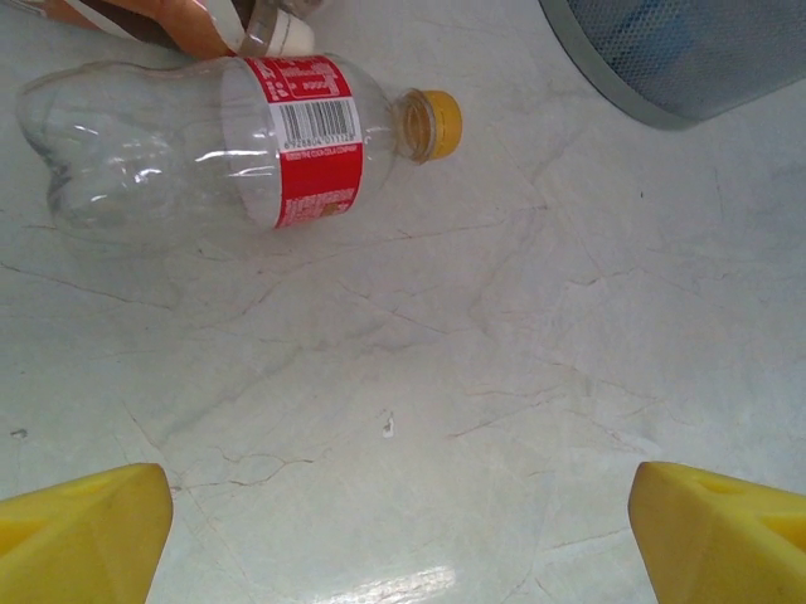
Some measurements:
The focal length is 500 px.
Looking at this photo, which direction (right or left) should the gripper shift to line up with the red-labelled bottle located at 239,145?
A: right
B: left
B
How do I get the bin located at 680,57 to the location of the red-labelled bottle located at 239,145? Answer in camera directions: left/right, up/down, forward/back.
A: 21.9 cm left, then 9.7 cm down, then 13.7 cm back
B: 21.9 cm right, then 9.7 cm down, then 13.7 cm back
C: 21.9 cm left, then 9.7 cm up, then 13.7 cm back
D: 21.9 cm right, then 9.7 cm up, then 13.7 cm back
A
